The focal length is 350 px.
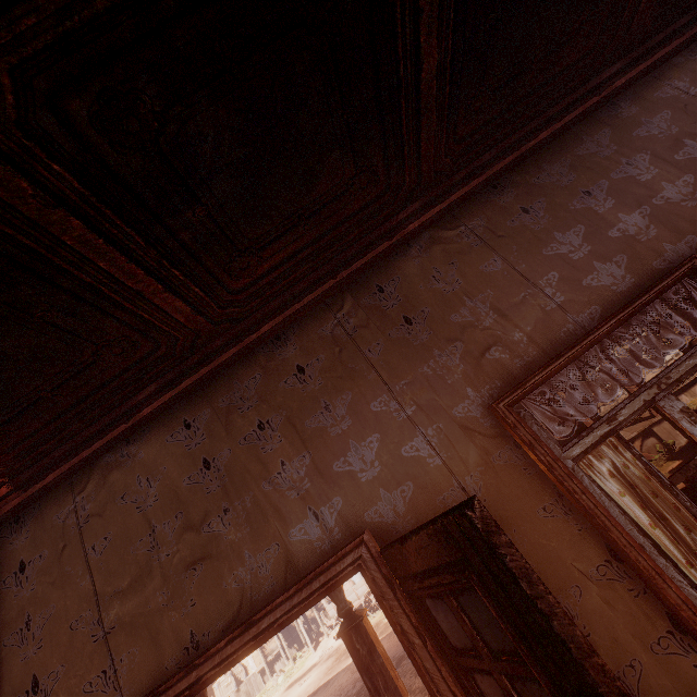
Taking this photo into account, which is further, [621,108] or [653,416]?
[653,416]

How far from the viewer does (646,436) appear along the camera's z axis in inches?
427

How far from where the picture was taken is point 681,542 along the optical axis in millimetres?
1669

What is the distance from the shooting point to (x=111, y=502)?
7.72 feet

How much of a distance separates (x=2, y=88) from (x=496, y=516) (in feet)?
8.79

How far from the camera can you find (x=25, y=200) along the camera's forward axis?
1.33 m

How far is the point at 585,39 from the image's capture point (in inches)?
94.0

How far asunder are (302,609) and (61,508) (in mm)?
1858

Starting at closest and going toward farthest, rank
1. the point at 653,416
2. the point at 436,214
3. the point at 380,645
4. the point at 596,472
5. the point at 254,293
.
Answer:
the point at 596,472 → the point at 254,293 → the point at 436,214 → the point at 380,645 → the point at 653,416

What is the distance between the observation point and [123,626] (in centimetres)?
205

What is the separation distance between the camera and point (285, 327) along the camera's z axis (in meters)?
2.59

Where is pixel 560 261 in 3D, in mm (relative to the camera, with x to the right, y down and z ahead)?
(1434, -586, 2359)

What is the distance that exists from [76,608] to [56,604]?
159 mm

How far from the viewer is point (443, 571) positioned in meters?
1.40

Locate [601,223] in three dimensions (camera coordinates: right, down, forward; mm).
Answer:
(1745, -860, 2402)

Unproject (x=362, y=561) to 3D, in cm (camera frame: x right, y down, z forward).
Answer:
(7, 113, 184)

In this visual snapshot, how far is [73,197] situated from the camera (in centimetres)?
141

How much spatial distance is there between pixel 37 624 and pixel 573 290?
13.1ft

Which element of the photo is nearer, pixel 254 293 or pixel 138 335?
pixel 138 335

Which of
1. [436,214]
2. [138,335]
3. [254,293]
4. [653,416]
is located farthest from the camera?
[653,416]

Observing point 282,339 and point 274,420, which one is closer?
point 274,420

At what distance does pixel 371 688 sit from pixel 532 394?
3896mm

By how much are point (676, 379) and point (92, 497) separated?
3733 mm
